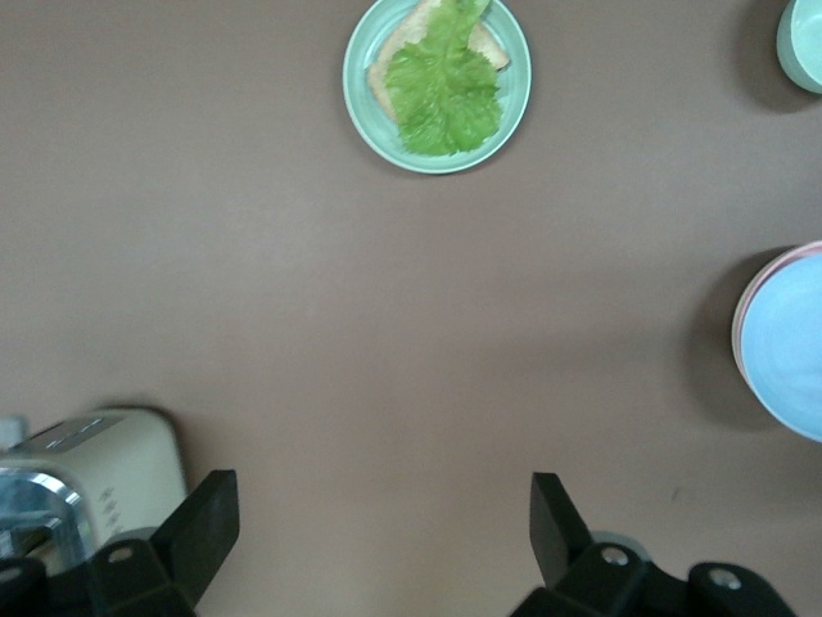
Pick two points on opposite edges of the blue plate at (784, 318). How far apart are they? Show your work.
Physical size: about 16.6 cm
Edges: (781, 269), (781, 420)
Apparent size = 420 - 269 = 151 px
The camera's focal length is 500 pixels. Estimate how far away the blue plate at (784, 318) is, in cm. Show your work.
Depth = focal length * physical size / apparent size = 500 * 16.6 / 151 = 55.0 cm
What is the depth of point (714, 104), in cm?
54.4
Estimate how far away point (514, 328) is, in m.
0.581
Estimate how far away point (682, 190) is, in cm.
55.7
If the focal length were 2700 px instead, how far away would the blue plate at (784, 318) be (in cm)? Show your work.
Depth = focal length * physical size / apparent size = 2700 * 16.6 / 151 = 296.8 cm
